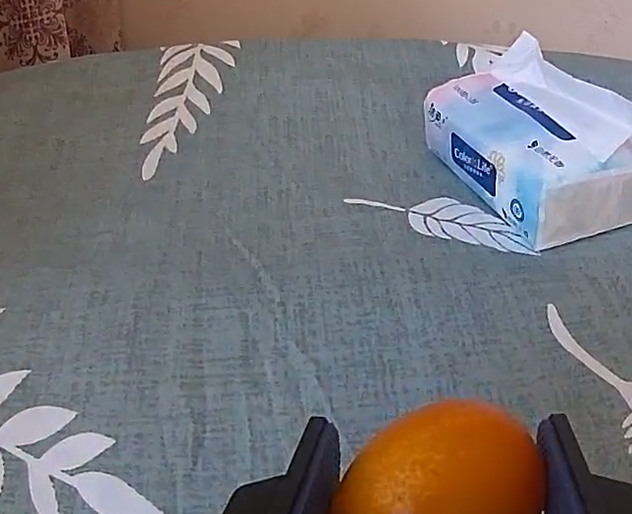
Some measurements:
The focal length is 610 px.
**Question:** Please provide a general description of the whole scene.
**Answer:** The photo shows a surface covered with a grey-green cloth bearing a white leaf pattern. A pack of tissues rests towards the upper right, and a rounded orange object sits between two dark gripper jaws at the bottom. A beige wall and a patterned brown fabric are visible in the background.

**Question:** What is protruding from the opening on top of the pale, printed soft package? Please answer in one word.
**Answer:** Tissue

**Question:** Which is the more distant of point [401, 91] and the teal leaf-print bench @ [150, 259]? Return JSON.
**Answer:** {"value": "point [401, 91]"}

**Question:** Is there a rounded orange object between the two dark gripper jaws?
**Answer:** Yes, a rounded orange object is between the two dark gripper jaws.

